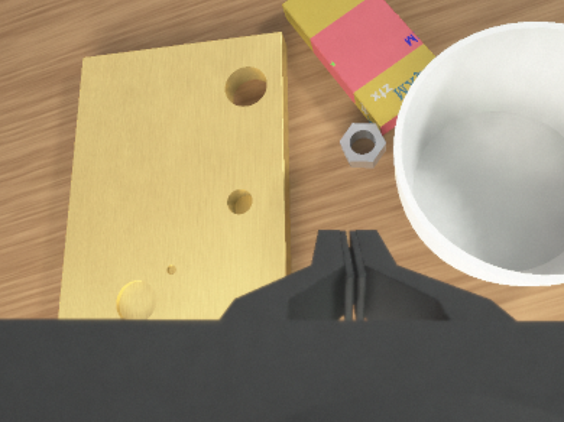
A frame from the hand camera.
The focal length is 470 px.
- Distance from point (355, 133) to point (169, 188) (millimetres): 127
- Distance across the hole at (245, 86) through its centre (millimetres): 30
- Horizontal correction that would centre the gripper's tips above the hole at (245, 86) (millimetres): 156
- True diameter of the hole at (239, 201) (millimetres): 17
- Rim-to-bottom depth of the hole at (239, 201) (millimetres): 16
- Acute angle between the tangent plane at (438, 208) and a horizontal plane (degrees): 0
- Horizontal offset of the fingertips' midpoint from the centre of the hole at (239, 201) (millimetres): 96
